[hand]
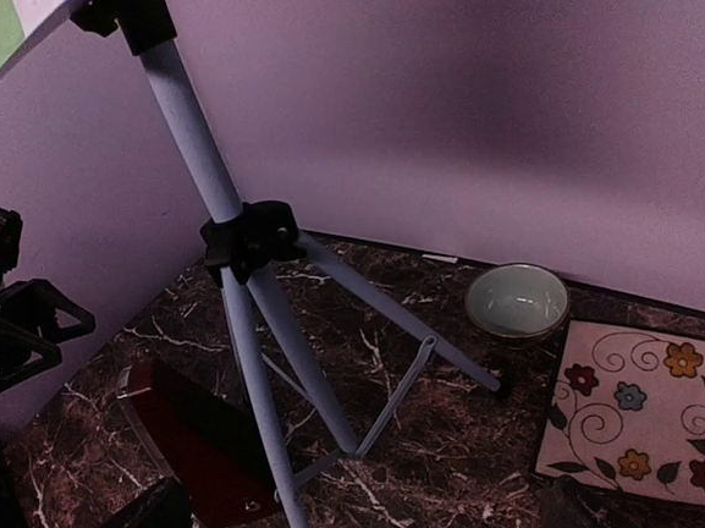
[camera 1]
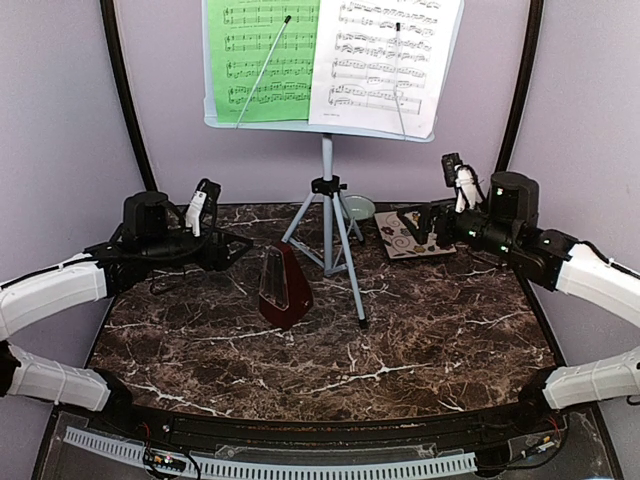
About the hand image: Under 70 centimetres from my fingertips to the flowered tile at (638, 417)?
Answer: yep
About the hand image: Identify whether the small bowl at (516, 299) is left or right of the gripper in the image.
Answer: right
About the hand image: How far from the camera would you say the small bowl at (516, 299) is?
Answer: 48.5 centimetres
